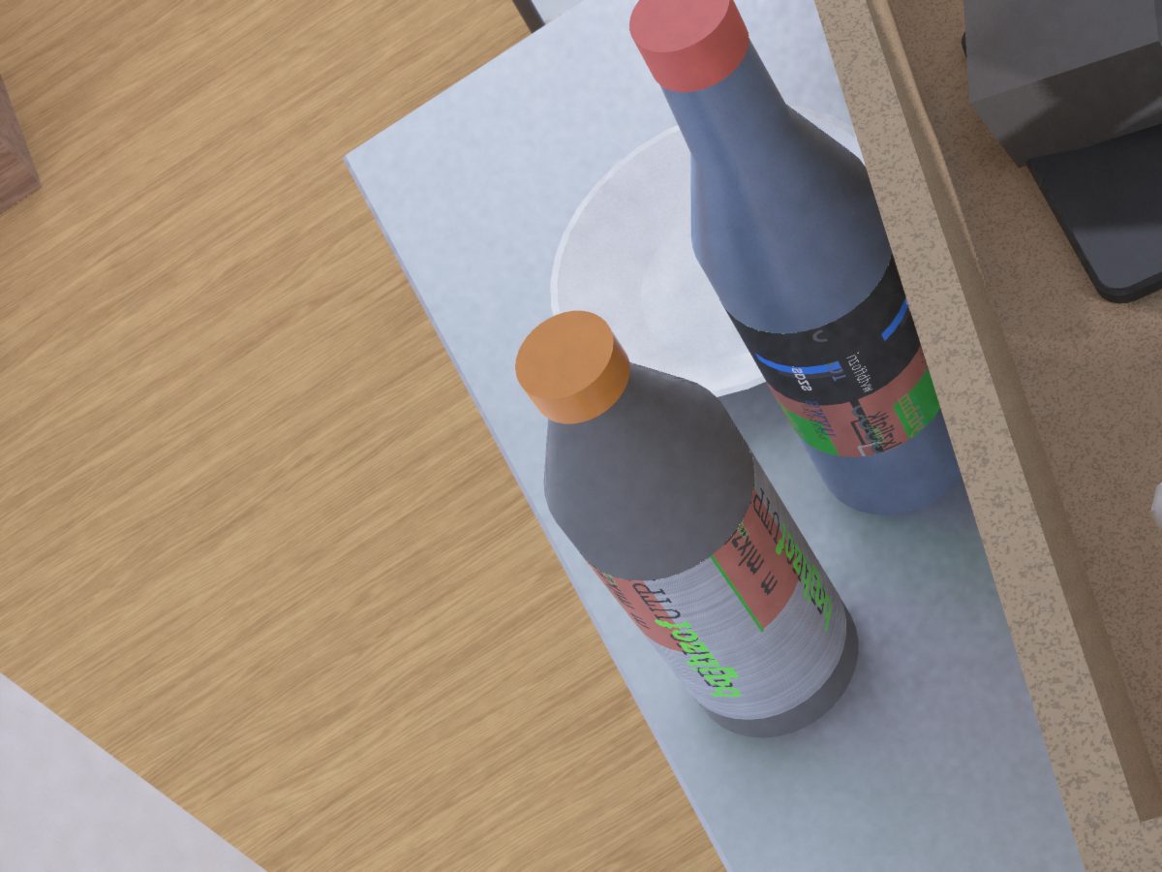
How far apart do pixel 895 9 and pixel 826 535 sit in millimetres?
251

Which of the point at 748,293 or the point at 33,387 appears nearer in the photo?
the point at 748,293

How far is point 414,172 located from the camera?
93.9 centimetres

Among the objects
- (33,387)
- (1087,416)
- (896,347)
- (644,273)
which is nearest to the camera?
(896,347)

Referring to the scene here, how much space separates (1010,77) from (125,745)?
151.1 cm

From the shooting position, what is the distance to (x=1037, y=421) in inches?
29.07

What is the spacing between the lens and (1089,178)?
2.548 feet

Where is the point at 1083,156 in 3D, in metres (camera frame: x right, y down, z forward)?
(0.189, -0.105, 0.783)

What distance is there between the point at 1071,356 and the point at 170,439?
165.5 centimetres

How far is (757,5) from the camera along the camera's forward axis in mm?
911

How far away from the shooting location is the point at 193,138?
2547 millimetres

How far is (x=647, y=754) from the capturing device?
6.023 ft

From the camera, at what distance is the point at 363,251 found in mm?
2322

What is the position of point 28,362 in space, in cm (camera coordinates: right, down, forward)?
(-64.6, -8.6, 244.1)

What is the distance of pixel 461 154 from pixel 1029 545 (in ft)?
1.694

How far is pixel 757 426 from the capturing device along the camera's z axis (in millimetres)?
789

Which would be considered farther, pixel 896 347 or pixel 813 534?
pixel 813 534

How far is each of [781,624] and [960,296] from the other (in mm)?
187

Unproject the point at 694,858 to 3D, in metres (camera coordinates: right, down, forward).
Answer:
(0.096, 0.357, 1.763)

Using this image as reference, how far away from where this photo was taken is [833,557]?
744mm

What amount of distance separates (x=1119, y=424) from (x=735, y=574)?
0.171 metres

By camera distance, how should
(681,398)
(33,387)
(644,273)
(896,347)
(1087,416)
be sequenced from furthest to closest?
(33,387) → (644,273) → (1087,416) → (896,347) → (681,398)
